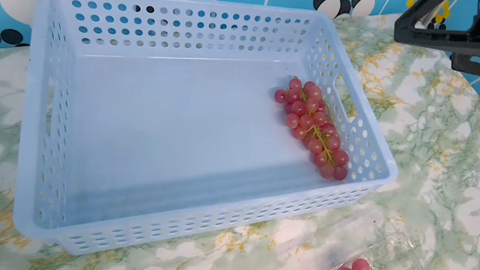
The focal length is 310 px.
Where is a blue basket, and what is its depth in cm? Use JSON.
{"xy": [160, 150], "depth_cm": 36.2}
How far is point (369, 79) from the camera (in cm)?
54.3
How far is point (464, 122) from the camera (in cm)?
56.4
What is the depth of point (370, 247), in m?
0.387
